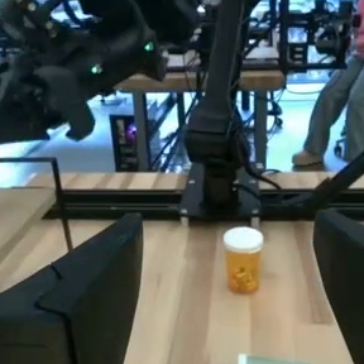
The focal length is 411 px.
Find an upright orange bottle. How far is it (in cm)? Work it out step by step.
Location: (243, 259)
Edge pixels: (243, 226), (243, 294)
Size in the image = 294 − 226 = 68 px
Actual size ≈ 7.8 cm
Distance from the camera = focal length × actual size ÷ size in the image = 411 × 7.8 ÷ 68 = 47.1 cm
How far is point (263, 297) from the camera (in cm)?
47.1
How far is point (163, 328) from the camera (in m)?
0.434
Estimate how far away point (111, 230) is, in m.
0.093
